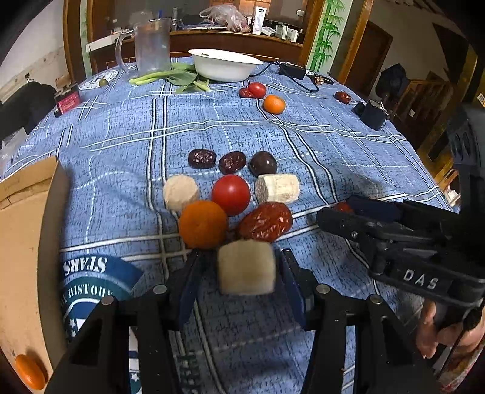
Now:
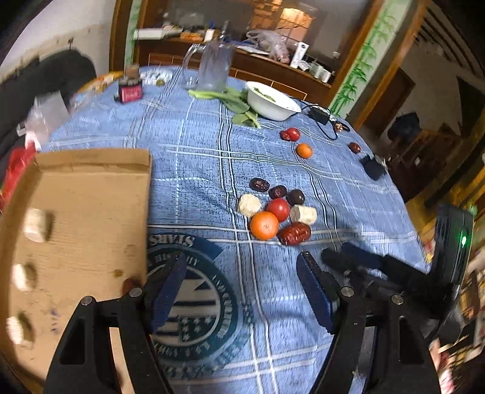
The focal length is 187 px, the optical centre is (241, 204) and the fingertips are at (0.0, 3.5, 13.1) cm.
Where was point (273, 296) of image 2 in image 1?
[234, 340]
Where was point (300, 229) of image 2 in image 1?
[268, 216]
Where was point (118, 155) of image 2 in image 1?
[32, 173]
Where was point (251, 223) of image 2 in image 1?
[180, 221]
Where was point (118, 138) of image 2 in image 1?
[45, 154]
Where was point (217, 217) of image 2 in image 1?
[137, 221]
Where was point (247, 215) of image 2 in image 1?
[177, 208]
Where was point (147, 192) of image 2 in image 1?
[56, 209]
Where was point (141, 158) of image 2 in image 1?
[52, 168]
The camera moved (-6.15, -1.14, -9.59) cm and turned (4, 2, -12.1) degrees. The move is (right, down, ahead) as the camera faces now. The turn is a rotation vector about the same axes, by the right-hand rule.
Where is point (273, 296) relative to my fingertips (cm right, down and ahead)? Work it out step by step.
In image 1: (234, 340)
Lens distortion: too large to triangulate
Depth ≈ 18.6 cm
Right of the camera ≈ 3.5 cm
Down from the camera ≈ 10.2 cm
Offset = (right, down, depth) − fingertips = (3.5, 10.2, 18.6) − (0.0, 3.5, 13.1) = (3.5, 6.7, 5.5) cm
If I closed now, would that point be between the fingertips? no
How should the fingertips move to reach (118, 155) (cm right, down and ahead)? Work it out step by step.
In image 1: (32, 173)
Lens distortion: too large to triangulate
Depth ≈ 19.5 cm
Right of the camera ≈ -15.8 cm
Down from the camera ≈ -6.3 cm
Offset = (right, down, depth) − fingertips = (-15.8, -6.3, 19.5) − (0.0, 3.5, 13.1) = (-15.8, -9.8, 6.4) cm
If I closed now, would that point be between the fingertips? no
